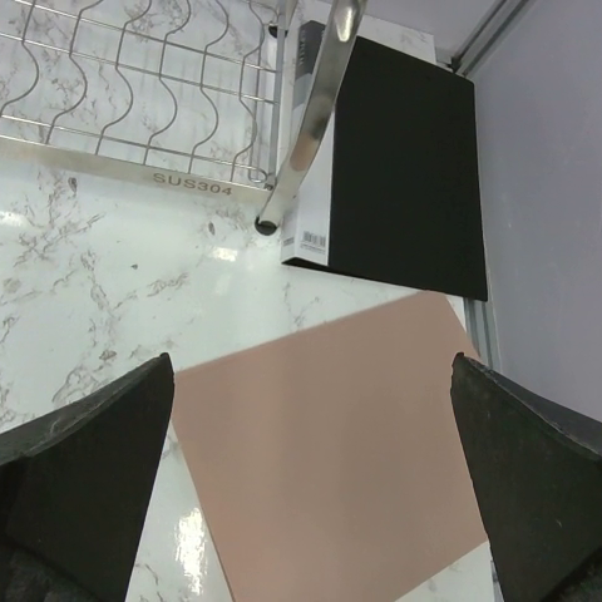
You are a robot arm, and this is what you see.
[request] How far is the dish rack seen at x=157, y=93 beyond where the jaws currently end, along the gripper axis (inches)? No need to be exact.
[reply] 16 inches
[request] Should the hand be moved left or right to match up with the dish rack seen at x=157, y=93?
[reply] Left
